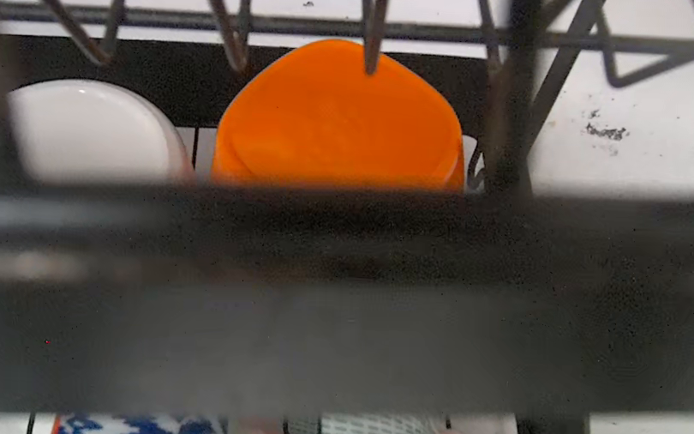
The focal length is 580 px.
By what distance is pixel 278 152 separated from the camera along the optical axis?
0.219 m

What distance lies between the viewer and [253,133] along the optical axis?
0.223 metres

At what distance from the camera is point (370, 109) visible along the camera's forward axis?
230 millimetres

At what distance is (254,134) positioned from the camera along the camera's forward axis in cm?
22.3

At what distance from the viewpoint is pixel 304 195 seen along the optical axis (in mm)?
52

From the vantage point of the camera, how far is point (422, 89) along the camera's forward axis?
23.5cm

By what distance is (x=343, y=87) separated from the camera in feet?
0.772
